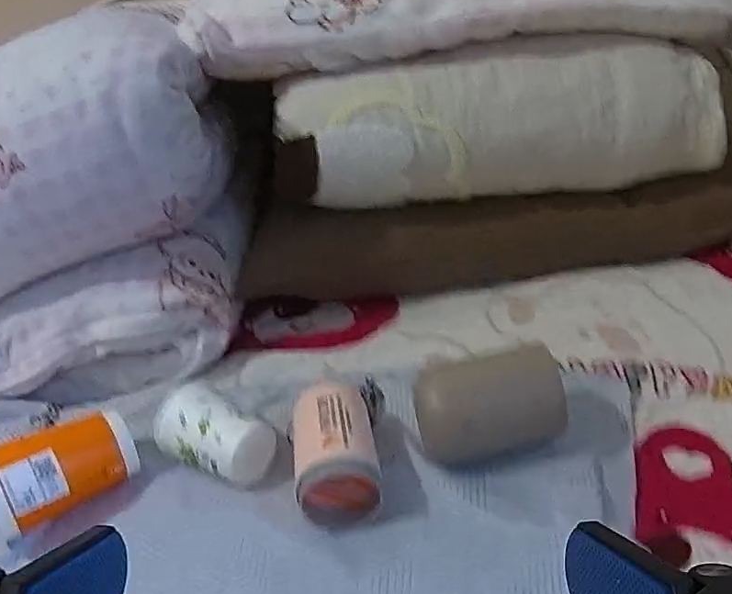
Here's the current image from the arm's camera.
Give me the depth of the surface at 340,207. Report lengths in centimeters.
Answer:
The surface at 340,207 sits about 70.5 centimeters away.
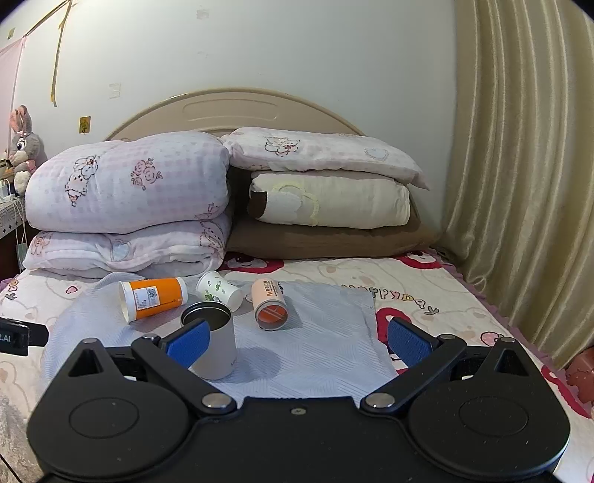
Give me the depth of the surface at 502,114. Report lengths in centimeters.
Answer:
The surface at 502,114 sits about 75.5 centimeters away.
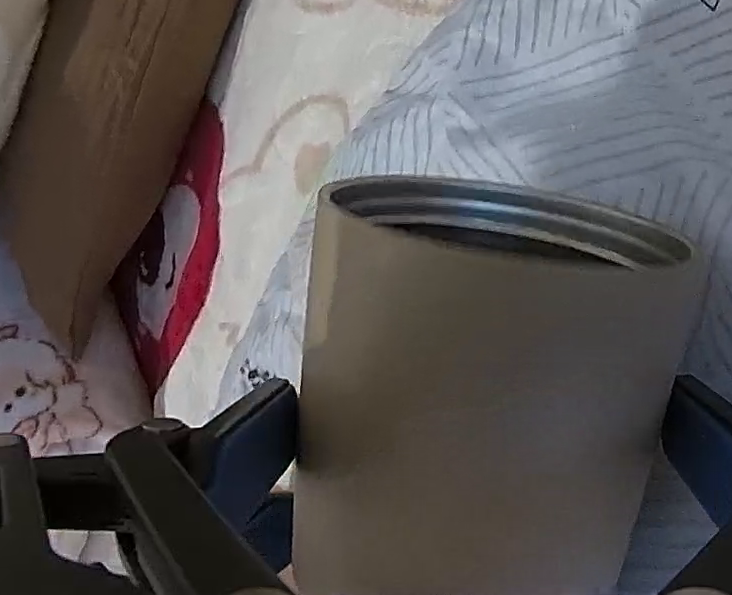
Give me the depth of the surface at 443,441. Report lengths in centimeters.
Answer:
The surface at 443,441 sits about 10.7 centimeters away.
